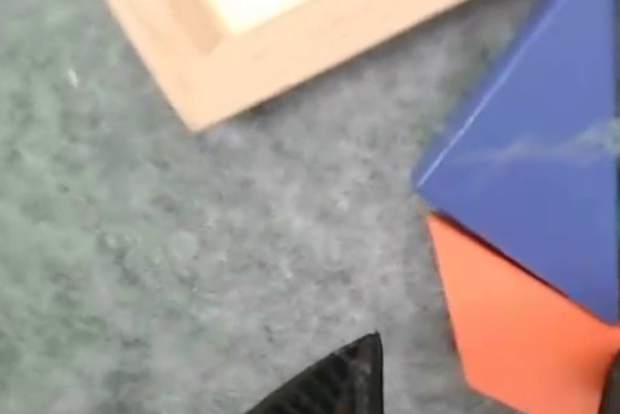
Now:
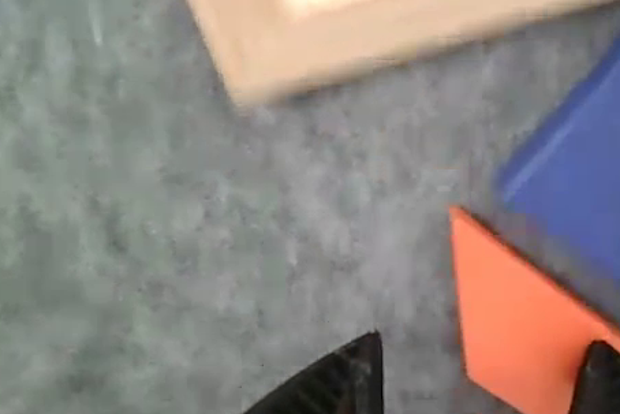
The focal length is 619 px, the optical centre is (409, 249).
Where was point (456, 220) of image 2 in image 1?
[432, 223]
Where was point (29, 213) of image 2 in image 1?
[49, 259]
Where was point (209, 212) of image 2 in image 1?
[203, 238]
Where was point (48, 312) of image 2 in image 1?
[81, 345]
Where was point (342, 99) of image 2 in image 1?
[304, 113]
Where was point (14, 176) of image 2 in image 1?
[30, 226]
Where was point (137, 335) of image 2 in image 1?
[161, 360]
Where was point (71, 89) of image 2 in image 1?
[62, 140]
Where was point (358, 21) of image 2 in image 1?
[292, 35]
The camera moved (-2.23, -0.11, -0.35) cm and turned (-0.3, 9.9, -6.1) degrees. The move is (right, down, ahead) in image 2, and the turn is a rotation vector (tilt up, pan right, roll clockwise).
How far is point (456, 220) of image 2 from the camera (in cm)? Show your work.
Same point in image 1: (432, 223)
Lens distortion: small
Corrected for the turn = (432, 223) rotated by (0.3, -9.9, 6.1) degrees = (328, 216)
Shift in x = 328 - 456 = -128 px
Pixels from centre = 328 - 409 = -81 px
Depth = (focal length · move right - pixels from centre · move ahead) / shift = (619 · (-2.23) - (-81) · (-0.35)) / (-128) = (-1380.37 - 28.35) / (-128) = -1408.72 / (-128) = 11.0 cm
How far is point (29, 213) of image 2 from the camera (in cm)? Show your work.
Same point in image 1: (49, 259)
Lens distortion: small
Corrected for the turn = (49, 259) rotated by (0.3, -9.9, 6.1) degrees = (-110, 207)
Shift in x = -110 - 29 = -139 px
Pixels from centre = -110 - 409 = -519 px
Depth = (focal length · move right - pixels from centre · move ahead) / shift = (619 · (-2.23) - (-519) · (-0.35)) / (-139) = (-1380.37 - 181.65) / (-139) = -1562.02 / (-139) = 11.2 cm
